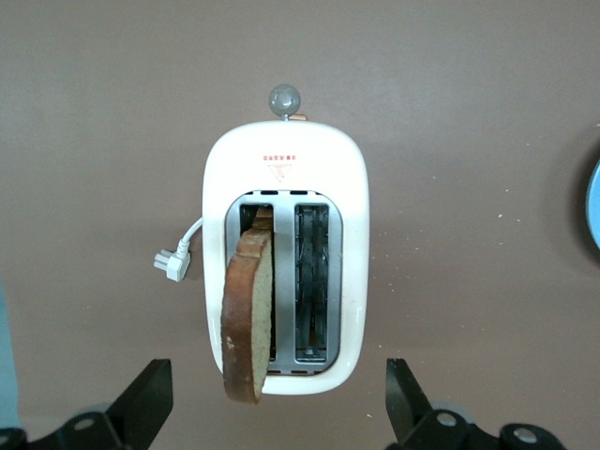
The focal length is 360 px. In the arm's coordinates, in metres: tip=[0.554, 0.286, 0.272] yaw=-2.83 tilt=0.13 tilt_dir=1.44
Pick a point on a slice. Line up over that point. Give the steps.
Slice: at (248, 277)
Where the gripper would land: (298, 275)
Gap right in the picture ≈ -0.024 m
Gap up in the picture ≈ 0.023 m
Picture right, in the arm's axes = (cos(yaw), sin(yaw)) = (cos(-2.83), sin(-2.83)) = (-0.952, -0.307)
Picture up, in the arm's axes = (-sin(yaw), cos(yaw)) = (0.307, -0.952)
Move = gap right × picture right + gap up × picture up = -0.024 × (-0.952, -0.307) + 0.023 × (0.307, -0.952) = (0.030, -0.015) m
New position = tip + move = (0.554, 0.286) + (0.030, -0.015) = (0.584, 0.271) m
Distance to move = √(0.030² + (-0.015)²) = 0.034 m
Already lined up (within 0.02 m)? 0.034 ≥ 0.02, so no
